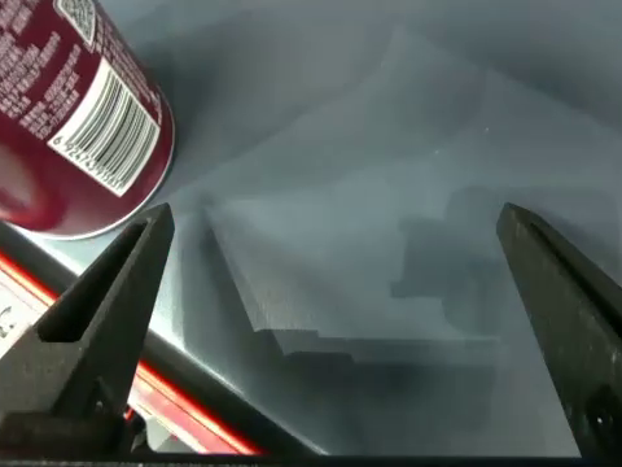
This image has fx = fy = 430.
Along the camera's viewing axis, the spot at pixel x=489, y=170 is 0.136 metres out.
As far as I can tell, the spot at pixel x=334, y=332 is 0.136 metres from the camera.
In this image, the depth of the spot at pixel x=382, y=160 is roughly 0.140 metres.
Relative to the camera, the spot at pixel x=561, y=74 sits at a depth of 0.144 metres.
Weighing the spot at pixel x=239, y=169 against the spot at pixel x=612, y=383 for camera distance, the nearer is the spot at pixel x=612, y=383.
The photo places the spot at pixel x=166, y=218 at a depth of 0.125 metres.
